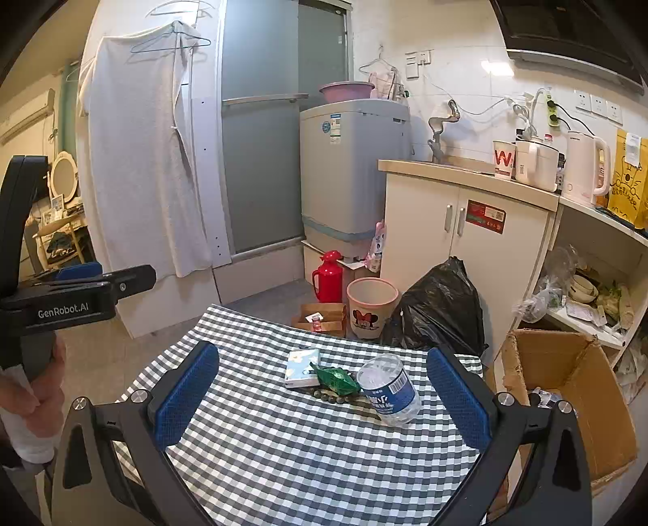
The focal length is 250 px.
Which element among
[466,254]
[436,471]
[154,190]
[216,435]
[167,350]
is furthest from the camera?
[154,190]

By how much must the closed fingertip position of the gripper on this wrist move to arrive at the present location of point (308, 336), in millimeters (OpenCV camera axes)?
(-31, 86, 338)

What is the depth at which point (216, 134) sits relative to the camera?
3.394 feet

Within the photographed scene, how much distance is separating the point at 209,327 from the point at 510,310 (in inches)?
35.91

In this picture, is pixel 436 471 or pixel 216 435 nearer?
pixel 436 471

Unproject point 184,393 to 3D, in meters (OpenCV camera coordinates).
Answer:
(-0.052, 0.045, 0.074)

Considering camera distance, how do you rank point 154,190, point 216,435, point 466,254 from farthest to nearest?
point 154,190 > point 466,254 > point 216,435

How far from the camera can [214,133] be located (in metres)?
1.03

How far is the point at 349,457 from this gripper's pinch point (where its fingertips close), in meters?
0.24

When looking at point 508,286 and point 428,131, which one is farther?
point 428,131

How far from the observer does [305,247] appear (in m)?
1.55

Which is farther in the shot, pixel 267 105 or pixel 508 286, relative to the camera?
pixel 267 105

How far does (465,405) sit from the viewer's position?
71 mm

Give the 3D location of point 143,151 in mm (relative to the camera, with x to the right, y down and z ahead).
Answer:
(-803, -536, 808)

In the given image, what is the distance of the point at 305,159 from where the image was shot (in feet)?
4.14

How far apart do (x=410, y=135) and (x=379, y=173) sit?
1.072 ft

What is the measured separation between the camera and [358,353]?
42.4 cm

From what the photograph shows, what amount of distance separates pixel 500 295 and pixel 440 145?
0.85m

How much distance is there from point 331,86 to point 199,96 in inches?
26.86

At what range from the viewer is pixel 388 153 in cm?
107.7

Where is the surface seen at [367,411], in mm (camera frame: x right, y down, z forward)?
(64, 202, 319)

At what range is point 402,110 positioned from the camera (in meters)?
1.03

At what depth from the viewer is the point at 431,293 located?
83.6 cm

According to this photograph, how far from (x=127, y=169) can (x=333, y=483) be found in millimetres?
1268

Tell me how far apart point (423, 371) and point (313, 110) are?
1.21 m

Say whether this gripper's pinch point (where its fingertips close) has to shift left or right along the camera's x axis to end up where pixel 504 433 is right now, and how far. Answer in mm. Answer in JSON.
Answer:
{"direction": "right", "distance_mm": 53}

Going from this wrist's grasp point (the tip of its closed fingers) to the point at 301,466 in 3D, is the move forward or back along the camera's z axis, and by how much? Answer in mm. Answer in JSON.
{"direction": "forward", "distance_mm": 112}
